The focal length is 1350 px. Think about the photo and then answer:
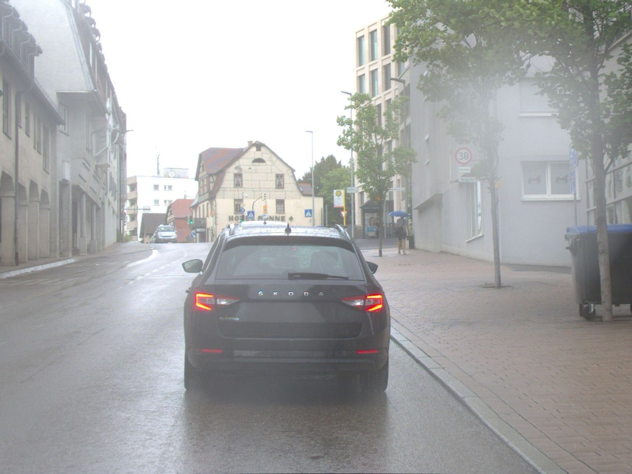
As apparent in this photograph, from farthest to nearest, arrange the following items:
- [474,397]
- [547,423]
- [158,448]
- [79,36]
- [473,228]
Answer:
[79,36]
[473,228]
[474,397]
[547,423]
[158,448]

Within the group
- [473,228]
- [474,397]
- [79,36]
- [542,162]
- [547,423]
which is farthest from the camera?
[79,36]

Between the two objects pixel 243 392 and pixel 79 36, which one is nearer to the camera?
pixel 243 392

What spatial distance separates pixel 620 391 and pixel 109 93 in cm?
5195

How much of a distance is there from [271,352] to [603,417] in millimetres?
2607

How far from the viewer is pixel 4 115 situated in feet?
148

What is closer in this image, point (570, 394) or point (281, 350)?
point (281, 350)

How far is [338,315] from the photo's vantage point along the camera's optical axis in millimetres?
10666

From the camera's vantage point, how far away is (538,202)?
43.6 m

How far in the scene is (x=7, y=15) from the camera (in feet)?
162

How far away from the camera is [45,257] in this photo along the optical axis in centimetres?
5661

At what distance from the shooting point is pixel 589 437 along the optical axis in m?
9.52

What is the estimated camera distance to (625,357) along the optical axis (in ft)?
45.5

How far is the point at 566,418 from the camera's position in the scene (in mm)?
10371

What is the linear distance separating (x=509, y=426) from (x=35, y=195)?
4486 centimetres

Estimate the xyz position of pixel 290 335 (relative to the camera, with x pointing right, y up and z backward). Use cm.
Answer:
(-20, -77, -1064)

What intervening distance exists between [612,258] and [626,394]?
7.44 m

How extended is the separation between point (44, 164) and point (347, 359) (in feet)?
149

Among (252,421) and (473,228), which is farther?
(473,228)

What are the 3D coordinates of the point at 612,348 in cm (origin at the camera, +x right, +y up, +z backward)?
(326, -122, -1488)

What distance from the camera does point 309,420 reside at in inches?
415

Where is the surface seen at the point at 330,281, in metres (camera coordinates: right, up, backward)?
(0.11, -0.35, -10.70)

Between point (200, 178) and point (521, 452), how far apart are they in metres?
3.37
